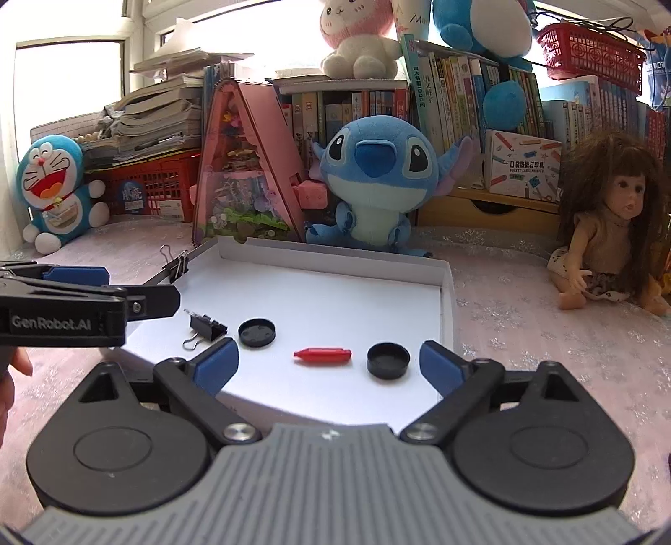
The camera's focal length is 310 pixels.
Calculate the distance from the black round cap at pixel (257, 332) to the black binder clip at pixel (206, 326).
A: 9.1 centimetres
B: 4.6 centimetres
C: 17.8 centimetres
D: 34.7 centimetres
B: 4.6 centimetres
Depth estimate for the pink triangular toy house at pixel (248, 168), please.
A: 25.6 centimetres
B: 40.0 centimetres
B: 40.0 centimetres
Which has more distance from the camera: the surface at (415, 467) or the black round cap at pixel (257, 332)?
A: the surface at (415, 467)
B: the black round cap at pixel (257, 332)
B: the black round cap at pixel (257, 332)
